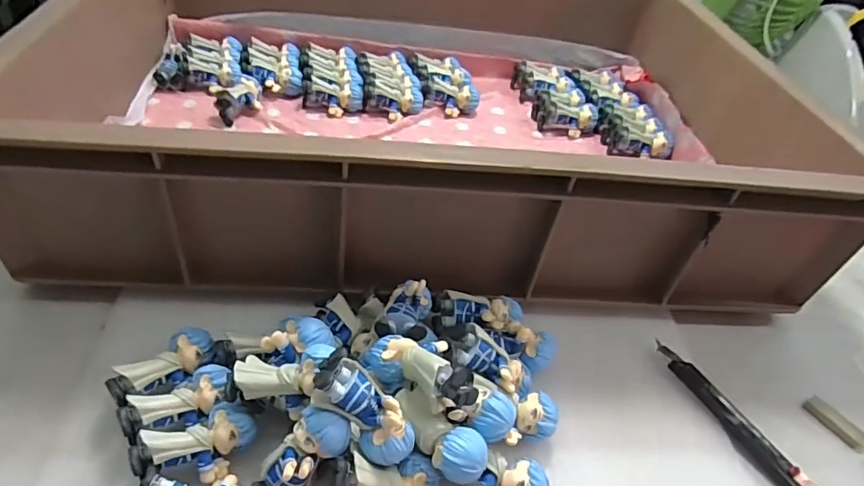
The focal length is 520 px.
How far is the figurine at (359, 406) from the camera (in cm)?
25.4
